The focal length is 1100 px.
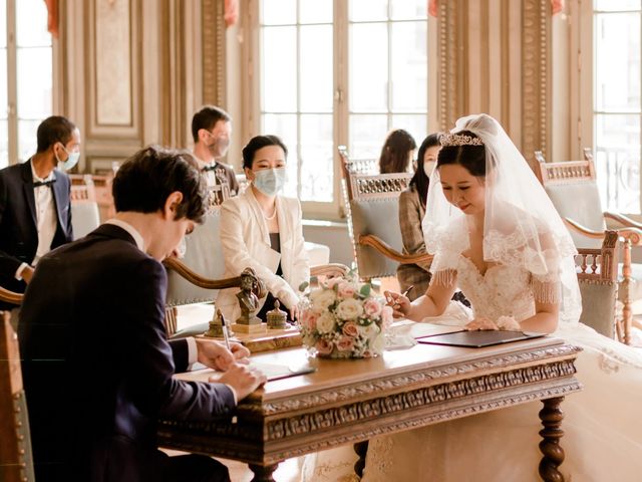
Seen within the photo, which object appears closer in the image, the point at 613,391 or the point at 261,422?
the point at 261,422

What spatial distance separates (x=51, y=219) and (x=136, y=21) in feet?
12.3

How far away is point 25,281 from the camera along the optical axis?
194 inches

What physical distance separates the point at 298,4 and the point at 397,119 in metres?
1.20

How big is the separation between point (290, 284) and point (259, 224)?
305mm

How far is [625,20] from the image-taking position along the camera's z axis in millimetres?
7309

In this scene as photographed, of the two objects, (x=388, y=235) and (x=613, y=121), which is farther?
(x=613, y=121)

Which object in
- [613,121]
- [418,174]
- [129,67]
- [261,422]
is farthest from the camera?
[129,67]

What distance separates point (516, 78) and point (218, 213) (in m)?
3.02

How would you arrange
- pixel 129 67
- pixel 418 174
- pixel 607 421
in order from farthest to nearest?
pixel 129 67 > pixel 418 174 > pixel 607 421

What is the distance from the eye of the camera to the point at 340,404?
2438 millimetres

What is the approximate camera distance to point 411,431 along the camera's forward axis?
3346mm

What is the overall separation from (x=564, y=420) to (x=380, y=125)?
17.0 feet

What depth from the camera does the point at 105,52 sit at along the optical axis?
9.02 m

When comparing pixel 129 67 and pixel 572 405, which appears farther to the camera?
pixel 129 67

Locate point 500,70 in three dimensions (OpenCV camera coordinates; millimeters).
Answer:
(1213, -1151, 7461)

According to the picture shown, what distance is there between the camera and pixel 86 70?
915cm

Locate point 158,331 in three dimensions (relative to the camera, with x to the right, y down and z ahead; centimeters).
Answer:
(-34, 19, 229)

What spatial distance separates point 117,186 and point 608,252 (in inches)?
98.5

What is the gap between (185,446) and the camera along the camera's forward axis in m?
2.48

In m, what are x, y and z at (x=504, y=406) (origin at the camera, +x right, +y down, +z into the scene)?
(0.47, 0.42, 2.83)

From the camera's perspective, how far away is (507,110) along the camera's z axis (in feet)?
24.5

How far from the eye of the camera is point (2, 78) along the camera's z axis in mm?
10164
